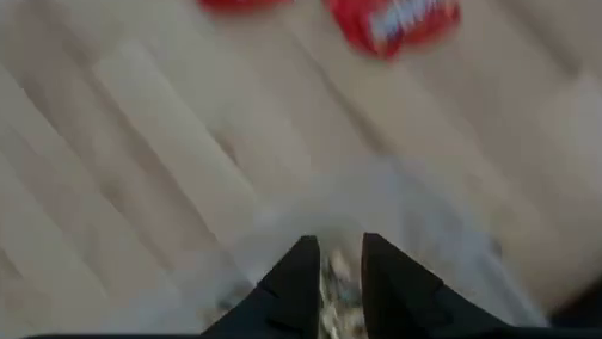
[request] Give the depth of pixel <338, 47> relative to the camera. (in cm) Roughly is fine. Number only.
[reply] 28
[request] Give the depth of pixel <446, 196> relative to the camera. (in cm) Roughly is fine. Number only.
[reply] 28
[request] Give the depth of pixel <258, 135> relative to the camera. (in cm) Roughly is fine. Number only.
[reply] 29
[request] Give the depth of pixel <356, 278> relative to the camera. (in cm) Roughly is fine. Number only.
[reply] 28
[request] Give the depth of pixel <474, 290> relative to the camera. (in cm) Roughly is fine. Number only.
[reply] 27
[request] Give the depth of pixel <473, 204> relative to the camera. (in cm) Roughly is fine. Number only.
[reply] 28
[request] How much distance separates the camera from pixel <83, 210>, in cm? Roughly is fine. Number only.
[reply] 29
